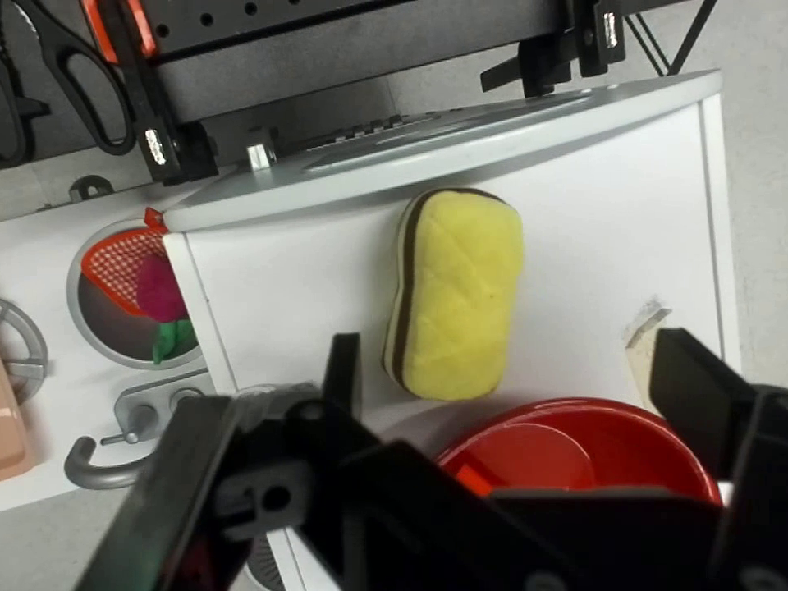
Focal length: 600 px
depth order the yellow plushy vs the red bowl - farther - the red bowl
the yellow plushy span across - 0.047 m
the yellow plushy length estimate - 0.087 m
